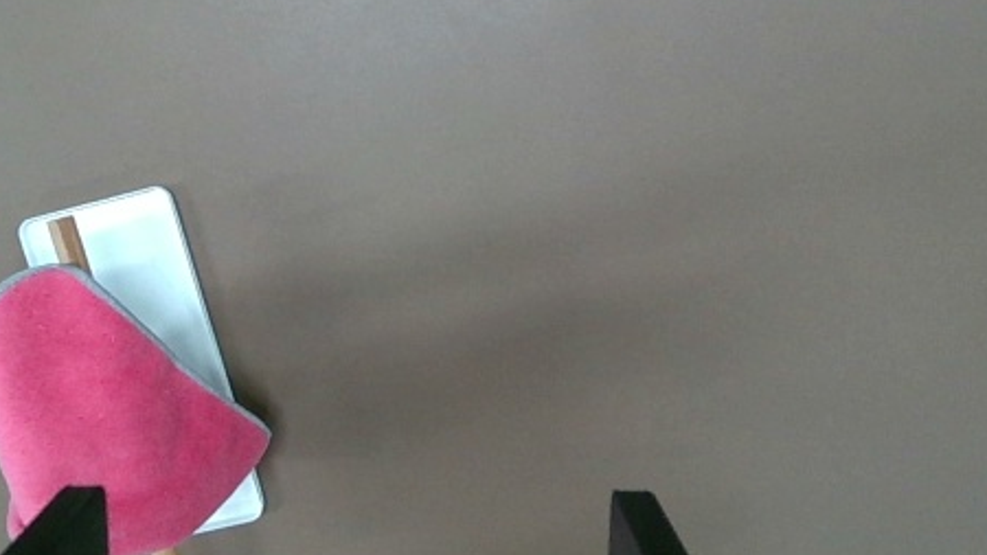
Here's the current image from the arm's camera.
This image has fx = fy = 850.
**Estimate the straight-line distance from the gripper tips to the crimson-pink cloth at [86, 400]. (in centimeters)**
34.6

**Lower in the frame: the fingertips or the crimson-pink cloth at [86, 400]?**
the fingertips

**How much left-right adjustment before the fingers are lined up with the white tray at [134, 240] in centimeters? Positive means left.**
17.8

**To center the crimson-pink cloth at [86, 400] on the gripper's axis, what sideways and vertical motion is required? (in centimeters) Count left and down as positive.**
(17.0, 8.1)

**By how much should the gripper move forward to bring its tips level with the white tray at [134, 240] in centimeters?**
40.2

